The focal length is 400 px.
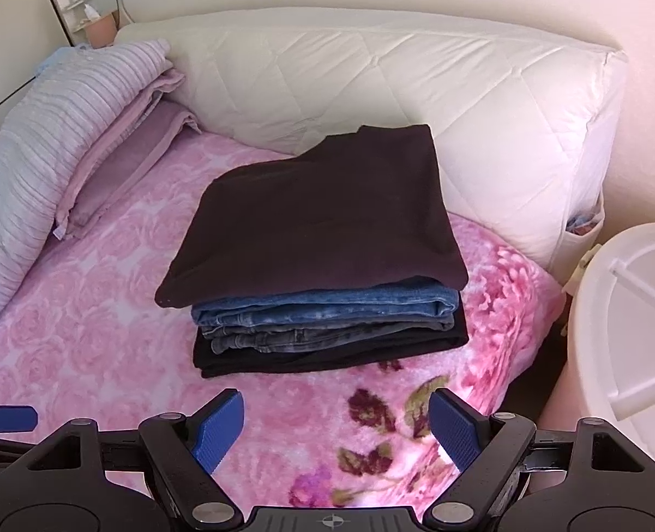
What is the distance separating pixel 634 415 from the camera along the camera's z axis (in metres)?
0.345

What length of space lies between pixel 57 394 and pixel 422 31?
0.841 metres

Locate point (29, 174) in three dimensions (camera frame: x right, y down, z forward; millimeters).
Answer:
(-657, -219, 714)

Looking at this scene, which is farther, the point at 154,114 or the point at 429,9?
the point at 154,114

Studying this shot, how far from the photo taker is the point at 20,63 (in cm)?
149.3

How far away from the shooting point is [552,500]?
0.052 metres

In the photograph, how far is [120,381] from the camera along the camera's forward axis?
0.568 meters

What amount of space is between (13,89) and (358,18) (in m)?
1.980

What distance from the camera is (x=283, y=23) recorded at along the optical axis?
2.254 ft

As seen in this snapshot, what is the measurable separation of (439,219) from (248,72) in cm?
53.9

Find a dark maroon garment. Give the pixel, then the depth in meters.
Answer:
[317,215], 0.474 meters

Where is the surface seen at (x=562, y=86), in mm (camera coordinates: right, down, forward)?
(310, -247, 442)

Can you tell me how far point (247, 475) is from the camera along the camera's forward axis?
1.354 ft

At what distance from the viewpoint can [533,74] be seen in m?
0.457

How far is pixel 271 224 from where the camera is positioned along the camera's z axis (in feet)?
1.568

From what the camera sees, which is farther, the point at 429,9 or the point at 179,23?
the point at 179,23

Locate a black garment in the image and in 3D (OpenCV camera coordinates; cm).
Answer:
(333, 356), at (0.7, 10.8, 47.6)

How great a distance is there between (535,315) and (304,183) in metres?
0.415

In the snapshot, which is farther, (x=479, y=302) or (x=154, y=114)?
(x=154, y=114)
